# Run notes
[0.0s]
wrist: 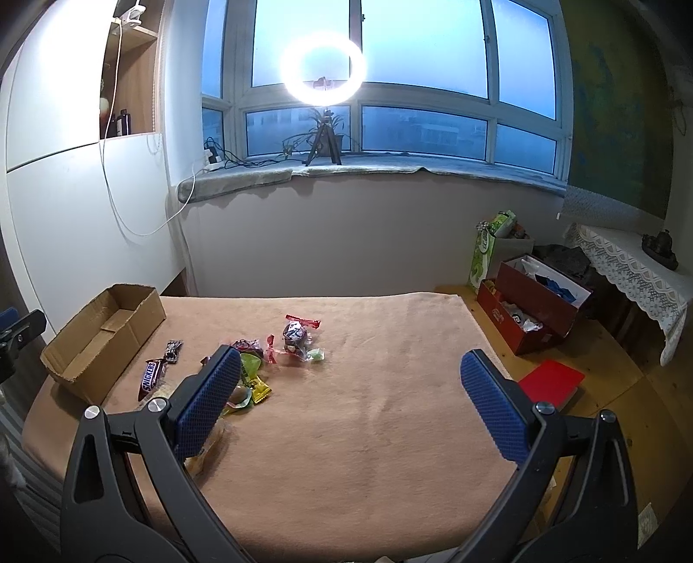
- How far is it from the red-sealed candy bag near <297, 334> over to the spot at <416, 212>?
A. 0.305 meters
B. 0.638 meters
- B.
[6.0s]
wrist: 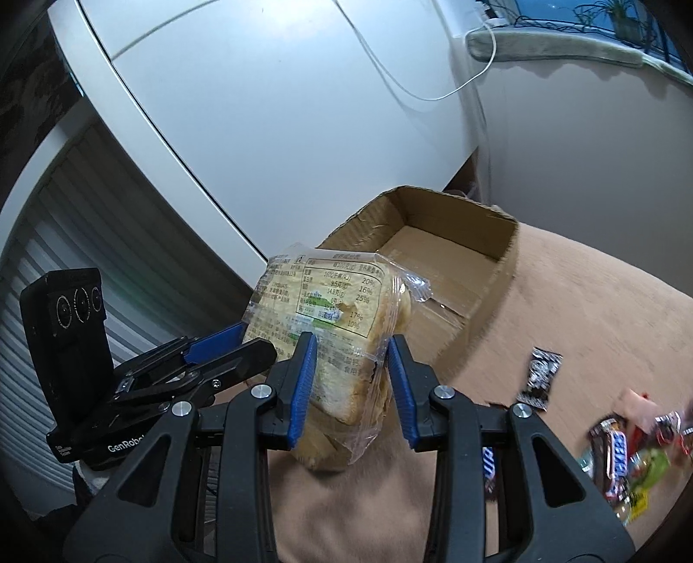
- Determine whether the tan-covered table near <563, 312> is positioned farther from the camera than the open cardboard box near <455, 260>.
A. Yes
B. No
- B.
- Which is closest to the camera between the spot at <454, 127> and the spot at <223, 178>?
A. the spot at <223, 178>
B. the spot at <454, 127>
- A.
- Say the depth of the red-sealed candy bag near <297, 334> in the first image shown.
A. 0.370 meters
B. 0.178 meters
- A.
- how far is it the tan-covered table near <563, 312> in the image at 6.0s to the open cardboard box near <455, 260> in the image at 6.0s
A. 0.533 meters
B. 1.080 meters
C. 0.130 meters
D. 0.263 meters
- C.
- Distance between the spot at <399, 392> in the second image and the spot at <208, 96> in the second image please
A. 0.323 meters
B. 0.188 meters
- A.
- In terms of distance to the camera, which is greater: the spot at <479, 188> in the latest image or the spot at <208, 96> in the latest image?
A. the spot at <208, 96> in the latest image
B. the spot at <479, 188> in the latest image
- B.
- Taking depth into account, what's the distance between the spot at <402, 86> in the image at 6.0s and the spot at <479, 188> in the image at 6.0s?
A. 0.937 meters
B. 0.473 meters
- B.
